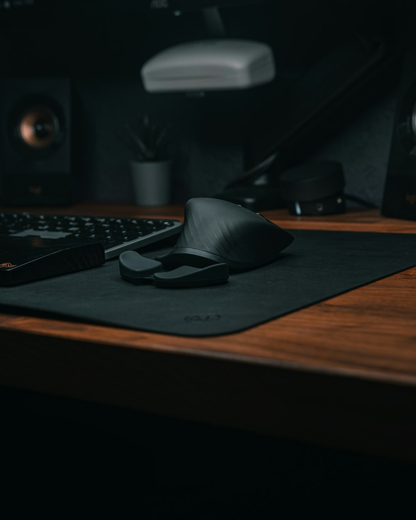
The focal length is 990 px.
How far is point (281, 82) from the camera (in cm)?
132.8
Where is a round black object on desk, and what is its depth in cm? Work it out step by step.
Position in the image: (314, 189)
Edge pixels: (280, 189), (343, 188)
Size in the image = sqrt((343 - 280)^2 + (189 - 188)^2) = 63 px
Real size: about 7.4 cm
Depth = focal length * real size / size in the image = 990 * 7.4 / 63 = 116.3 cm
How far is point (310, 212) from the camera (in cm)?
115.0
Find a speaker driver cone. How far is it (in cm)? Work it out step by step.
Position in the image: (38, 127)
Edge pixels: (28, 146), (48, 110)
Size in the image = sqrt((48 - 28)^2 + (146 - 110)^2) = 41 px
Real size: about 6.0 cm
Depth = focal length * real size / size in the image = 990 * 6.0 / 41 = 144.9 cm
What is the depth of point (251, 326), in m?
0.725
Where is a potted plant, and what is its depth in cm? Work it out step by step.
Position in the image: (149, 162)
Edge pixels: (144, 114), (154, 205)
Size in the image = sqrt((154 - 144)^2 + (205 - 114)^2) = 92 px
Real size: about 12.8 cm
Depth = focal length * real size / size in the image = 990 * 12.8 / 92 = 137.7 cm
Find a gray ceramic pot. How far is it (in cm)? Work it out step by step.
Position in the image: (151, 182)
Edge pixels: (149, 162), (154, 205)
Size in the image = sqrt((154 - 149)^2 + (205 - 162)^2) = 43 px
Real size: about 6.0 cm
Depth = focal length * real size / size in the image = 990 * 6.0 / 43 = 138.1 cm
